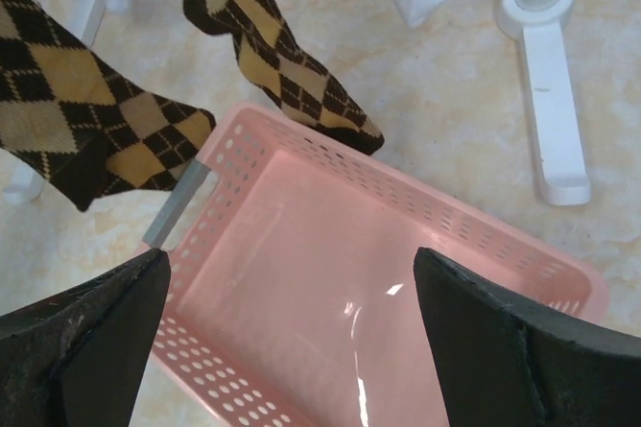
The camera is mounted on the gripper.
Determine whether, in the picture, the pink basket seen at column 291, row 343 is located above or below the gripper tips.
Below
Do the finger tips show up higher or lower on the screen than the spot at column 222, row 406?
Higher
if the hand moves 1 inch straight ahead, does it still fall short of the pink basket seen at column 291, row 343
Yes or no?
Yes
